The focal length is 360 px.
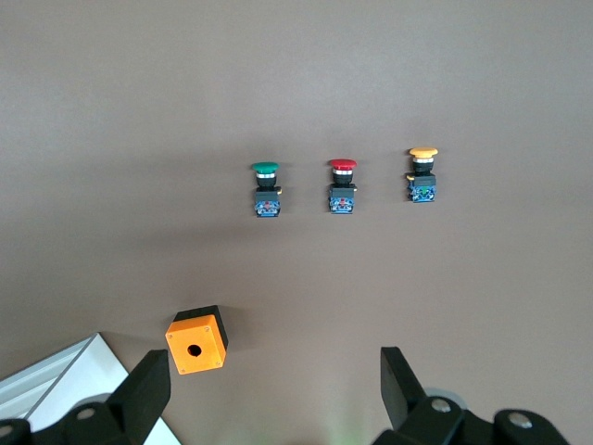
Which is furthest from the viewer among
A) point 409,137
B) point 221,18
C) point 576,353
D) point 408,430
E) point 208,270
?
point 576,353

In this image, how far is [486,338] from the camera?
63.4 cm

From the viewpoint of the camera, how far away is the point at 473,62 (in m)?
0.502

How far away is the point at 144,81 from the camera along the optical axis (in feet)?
1.634

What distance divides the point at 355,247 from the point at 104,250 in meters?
0.400

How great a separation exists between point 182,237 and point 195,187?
0.274 feet

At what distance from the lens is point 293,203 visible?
554 millimetres

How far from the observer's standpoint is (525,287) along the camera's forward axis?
607 millimetres

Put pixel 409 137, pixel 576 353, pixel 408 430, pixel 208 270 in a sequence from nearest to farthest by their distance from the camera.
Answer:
pixel 408 430 → pixel 409 137 → pixel 208 270 → pixel 576 353

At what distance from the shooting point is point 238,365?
635mm

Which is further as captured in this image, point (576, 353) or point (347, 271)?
point (576, 353)

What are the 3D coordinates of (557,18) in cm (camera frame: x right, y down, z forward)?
(35.5, -28.2, 48.9)

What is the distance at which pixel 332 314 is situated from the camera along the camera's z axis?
612 mm

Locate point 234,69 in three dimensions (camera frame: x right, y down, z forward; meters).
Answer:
(-0.089, -0.215, 0.497)

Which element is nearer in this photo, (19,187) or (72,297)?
(19,187)

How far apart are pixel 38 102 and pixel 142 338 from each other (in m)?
0.397

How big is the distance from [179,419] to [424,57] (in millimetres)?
737

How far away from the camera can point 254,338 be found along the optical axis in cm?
62.0

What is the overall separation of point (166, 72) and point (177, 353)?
415 millimetres

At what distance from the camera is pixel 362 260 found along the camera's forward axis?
1.919 feet

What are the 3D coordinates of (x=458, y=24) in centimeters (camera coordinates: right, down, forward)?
(21.9, -27.4, 48.7)

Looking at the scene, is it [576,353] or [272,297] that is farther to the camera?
[576,353]

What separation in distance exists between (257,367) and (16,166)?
0.497 meters
